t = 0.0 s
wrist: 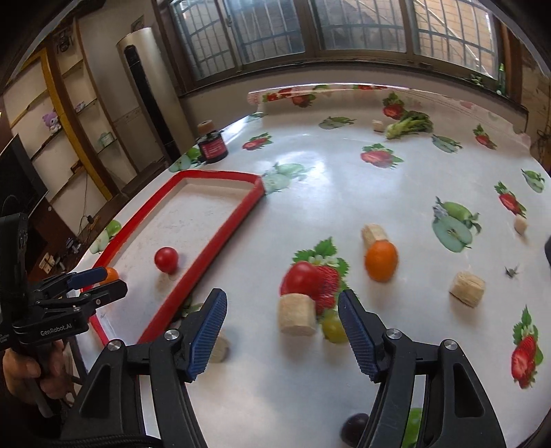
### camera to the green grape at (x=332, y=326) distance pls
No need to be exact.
Around 15 centimetres.

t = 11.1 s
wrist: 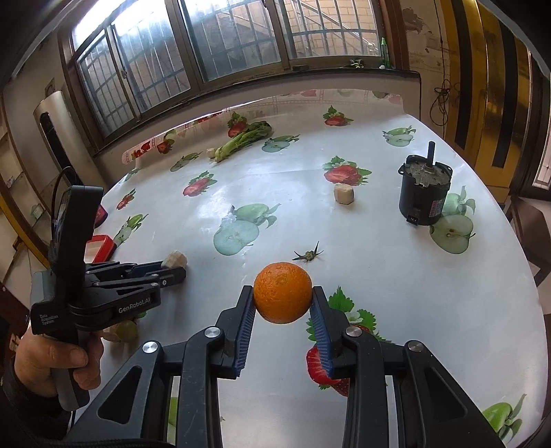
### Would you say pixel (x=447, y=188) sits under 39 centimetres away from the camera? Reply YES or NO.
YES

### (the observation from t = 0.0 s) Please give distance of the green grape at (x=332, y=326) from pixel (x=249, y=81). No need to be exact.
Looks like 169 centimetres.

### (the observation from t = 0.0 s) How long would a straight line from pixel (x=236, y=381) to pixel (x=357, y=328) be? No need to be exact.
That's roughly 13 centimetres.

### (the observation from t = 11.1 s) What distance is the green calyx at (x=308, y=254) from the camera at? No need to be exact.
Roughly 22 centimetres from the viewpoint.

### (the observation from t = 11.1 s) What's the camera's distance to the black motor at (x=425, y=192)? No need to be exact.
Estimated at 18 centimetres.

